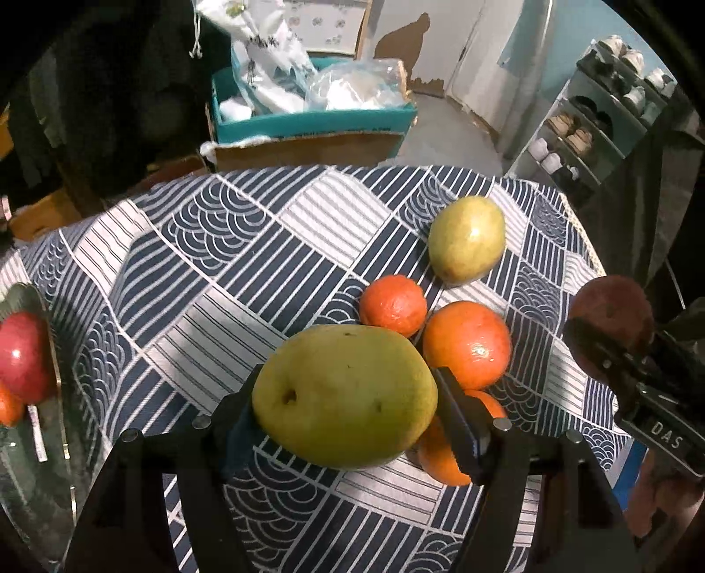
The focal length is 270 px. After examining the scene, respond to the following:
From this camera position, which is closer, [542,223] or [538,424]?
[538,424]

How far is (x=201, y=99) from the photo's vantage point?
354 mm

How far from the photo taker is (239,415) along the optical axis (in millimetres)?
75

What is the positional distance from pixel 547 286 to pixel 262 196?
0.32 meters

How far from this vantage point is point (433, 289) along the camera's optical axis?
0.23 metres

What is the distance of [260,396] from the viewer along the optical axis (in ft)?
0.27

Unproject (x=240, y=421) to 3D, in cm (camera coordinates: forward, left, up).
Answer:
(7.4, 3.5, -3.9)

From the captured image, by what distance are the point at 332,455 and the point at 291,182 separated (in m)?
0.21

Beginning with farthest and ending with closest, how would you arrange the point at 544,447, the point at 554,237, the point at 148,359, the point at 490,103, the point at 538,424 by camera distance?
the point at 490,103
the point at 554,237
the point at 538,424
the point at 148,359
the point at 544,447

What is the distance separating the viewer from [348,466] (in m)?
0.07

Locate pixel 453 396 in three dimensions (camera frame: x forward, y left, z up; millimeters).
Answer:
(86, -36, -35)

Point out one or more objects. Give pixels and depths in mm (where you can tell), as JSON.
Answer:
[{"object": "desk", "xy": [198, 309], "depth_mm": 164}, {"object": "red apple", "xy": [22, 353]}, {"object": "glass plate", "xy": [27, 441]}, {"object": "small orange fruit", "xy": [9, 408]}, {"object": "green-yellow pear", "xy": [344, 395], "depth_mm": 73}]

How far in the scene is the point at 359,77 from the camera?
0.36 metres

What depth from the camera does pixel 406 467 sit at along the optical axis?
6.17 inches

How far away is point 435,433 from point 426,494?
0.207 feet

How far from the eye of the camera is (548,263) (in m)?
0.28

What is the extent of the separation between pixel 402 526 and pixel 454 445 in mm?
119

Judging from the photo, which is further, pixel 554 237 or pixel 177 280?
pixel 554 237
